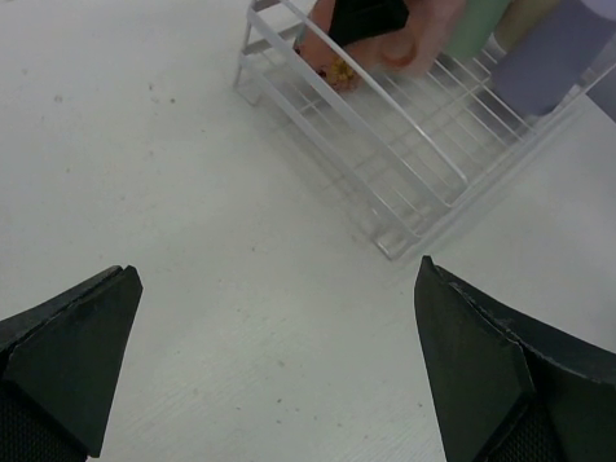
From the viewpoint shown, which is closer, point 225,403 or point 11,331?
point 11,331

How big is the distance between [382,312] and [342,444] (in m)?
0.121

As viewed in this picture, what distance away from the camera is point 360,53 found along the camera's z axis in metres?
0.472

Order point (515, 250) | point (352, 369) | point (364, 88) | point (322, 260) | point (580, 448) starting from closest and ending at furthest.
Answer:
point (580, 448), point (352, 369), point (322, 260), point (515, 250), point (364, 88)

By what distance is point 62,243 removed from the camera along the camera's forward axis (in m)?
0.413

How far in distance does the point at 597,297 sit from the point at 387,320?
256 mm

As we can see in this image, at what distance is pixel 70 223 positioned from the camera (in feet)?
1.390

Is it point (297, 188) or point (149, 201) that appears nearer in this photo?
point (149, 201)

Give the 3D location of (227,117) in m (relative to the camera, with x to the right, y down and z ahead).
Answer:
(-0.084, -0.119, 0.522)

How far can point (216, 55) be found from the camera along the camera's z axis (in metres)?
0.558

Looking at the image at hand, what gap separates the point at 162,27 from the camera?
1.821 feet

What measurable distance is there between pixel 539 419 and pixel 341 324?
37.4cm

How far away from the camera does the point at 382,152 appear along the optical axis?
43.5cm

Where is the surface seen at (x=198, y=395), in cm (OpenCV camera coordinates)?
(-8.5, 12.7, 39.0)

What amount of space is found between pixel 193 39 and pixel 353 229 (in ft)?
0.927

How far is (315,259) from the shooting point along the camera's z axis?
474 millimetres

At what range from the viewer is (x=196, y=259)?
1.445ft

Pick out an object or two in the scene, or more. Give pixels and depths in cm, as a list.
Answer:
- lavender tumbler (568, 40): 51.0 cm
